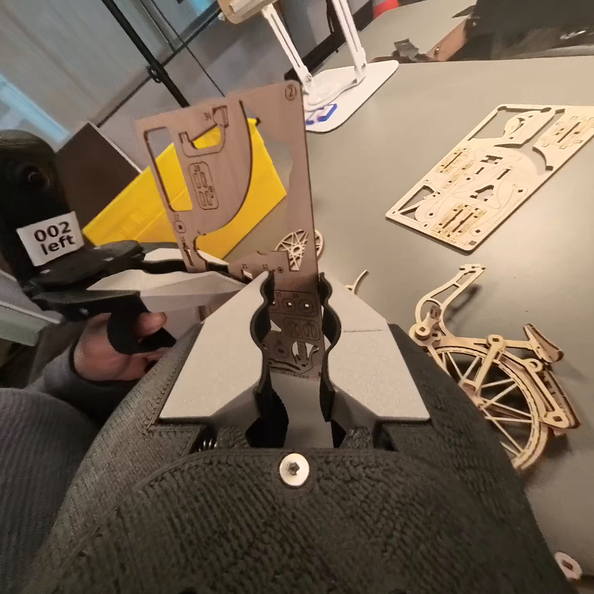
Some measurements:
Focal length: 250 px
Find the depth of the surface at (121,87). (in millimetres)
1977 millimetres.

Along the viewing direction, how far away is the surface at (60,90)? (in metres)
1.864 metres.

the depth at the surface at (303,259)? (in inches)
5.2 inches.

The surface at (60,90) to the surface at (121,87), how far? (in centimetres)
41.4 centimetres.

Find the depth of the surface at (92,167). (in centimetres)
209.1 centimetres.

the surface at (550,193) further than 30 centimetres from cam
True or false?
False.

